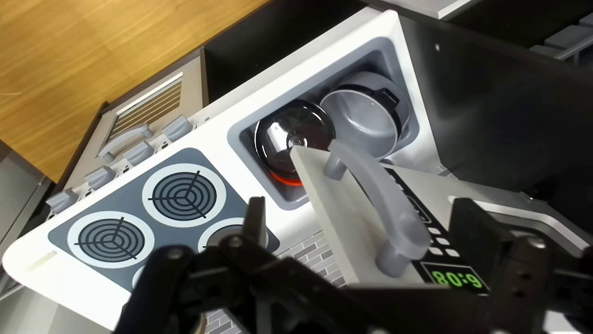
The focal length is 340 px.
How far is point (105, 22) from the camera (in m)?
0.796
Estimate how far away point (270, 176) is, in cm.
53.2
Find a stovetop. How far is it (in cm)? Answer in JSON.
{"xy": [178, 207], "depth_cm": 51.0}
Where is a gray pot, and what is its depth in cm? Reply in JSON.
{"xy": [367, 119], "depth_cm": 57.1}
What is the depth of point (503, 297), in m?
0.083
